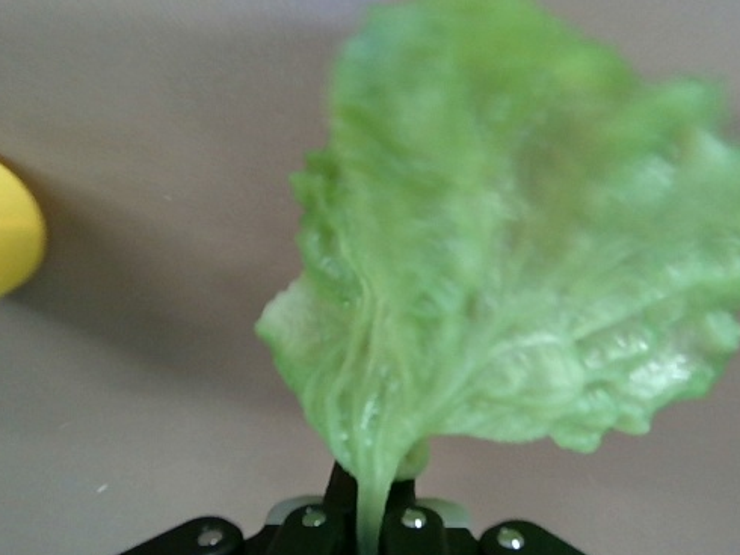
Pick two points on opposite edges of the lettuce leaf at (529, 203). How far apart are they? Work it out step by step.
Real size ≈ 12.8 cm
Edge pixels: (265, 339), (722, 105)
Apparent size = √((722 − 265)² + (339 − 105)²) = 513 px
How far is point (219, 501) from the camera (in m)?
0.214
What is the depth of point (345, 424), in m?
0.135
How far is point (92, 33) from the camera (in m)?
0.152
